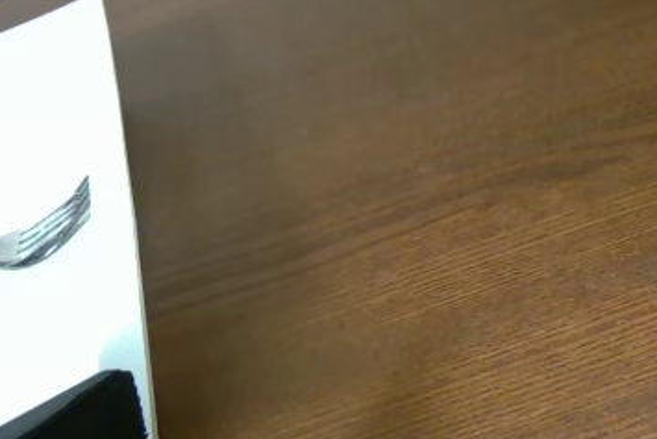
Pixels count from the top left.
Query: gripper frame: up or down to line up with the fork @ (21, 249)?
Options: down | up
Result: down
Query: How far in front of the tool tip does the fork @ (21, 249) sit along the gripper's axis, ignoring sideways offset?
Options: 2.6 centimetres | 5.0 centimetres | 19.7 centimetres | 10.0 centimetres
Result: 19.7 centimetres
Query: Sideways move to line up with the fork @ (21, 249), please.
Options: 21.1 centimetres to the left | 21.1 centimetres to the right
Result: 21.1 centimetres to the left
